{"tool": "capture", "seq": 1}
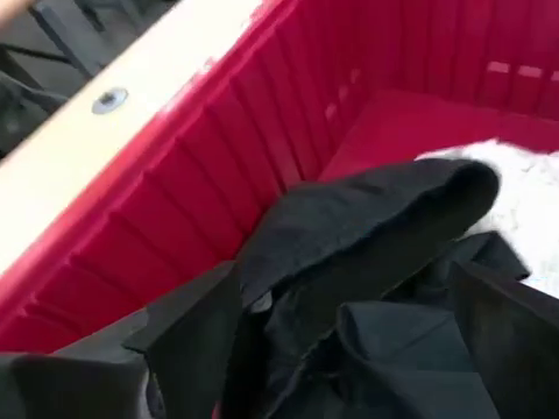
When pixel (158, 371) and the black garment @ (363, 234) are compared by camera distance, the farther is the black garment @ (363, 234).
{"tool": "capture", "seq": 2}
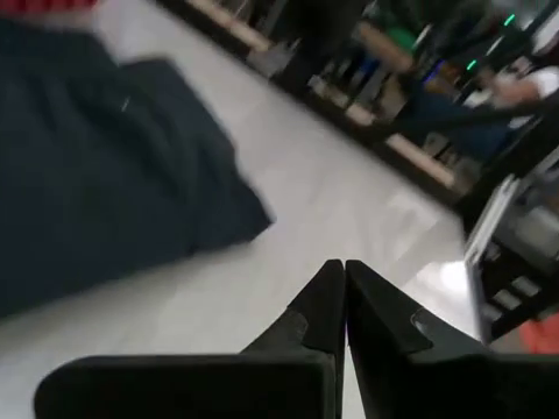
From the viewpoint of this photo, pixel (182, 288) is 27.8 centimetres away.
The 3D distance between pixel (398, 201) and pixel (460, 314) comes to 19.8 centimetres.
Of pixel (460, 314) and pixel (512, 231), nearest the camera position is pixel (460, 314).
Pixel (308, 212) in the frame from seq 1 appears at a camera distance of 30.4 centimetres.
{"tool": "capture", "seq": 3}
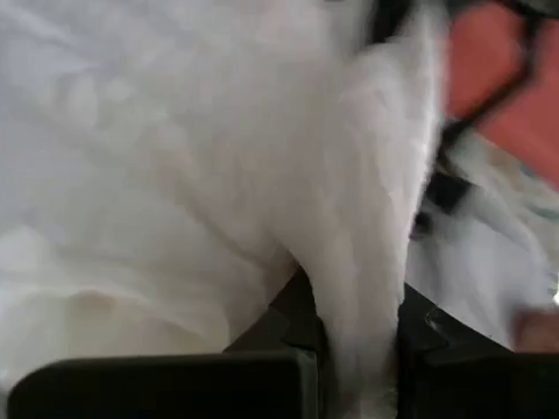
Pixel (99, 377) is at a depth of 3.6 centimetres.
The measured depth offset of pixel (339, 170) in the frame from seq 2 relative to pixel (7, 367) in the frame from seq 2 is 34.8 centimetres.
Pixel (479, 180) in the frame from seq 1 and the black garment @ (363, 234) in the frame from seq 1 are 10.2 centimetres apart.
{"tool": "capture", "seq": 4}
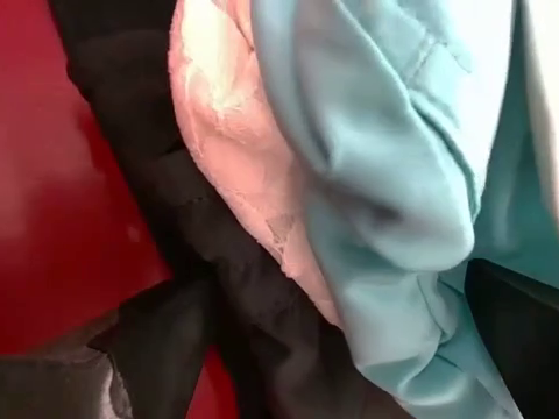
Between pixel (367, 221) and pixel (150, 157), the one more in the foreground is pixel (367, 221).
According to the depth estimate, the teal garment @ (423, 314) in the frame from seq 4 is 8.5 centimetres from the camera.
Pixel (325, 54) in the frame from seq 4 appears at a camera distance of 7.0 centimetres.
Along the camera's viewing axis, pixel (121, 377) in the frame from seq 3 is 3.6 centimetres out.
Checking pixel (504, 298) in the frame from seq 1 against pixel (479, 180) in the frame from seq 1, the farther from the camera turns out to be pixel (479, 180) in the frame from seq 1.
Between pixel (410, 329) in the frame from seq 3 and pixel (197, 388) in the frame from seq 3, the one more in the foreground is pixel (197, 388) in the frame from seq 3.
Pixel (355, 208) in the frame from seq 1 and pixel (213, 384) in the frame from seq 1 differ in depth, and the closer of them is pixel (213, 384) in the frame from seq 1.
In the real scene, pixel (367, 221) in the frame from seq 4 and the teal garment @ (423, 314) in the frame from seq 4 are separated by 2.9 centimetres, point to point.
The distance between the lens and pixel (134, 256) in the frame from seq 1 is 24.3 centimetres.
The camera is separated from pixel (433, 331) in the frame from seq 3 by 6.2 centimetres.
